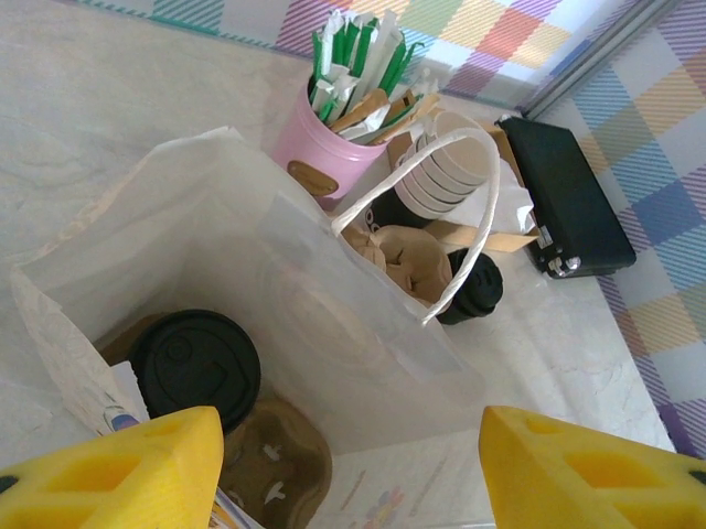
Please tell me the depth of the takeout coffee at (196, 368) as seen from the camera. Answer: 10.8 inches, roughly.
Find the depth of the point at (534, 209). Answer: 27.7 inches, roughly.
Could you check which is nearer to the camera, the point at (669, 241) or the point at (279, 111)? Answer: Going with the point at (279, 111).
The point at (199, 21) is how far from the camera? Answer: Roughly 24.0 inches from the viewpoint.
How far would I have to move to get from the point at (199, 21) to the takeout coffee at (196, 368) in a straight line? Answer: It comes to 21.4 inches.
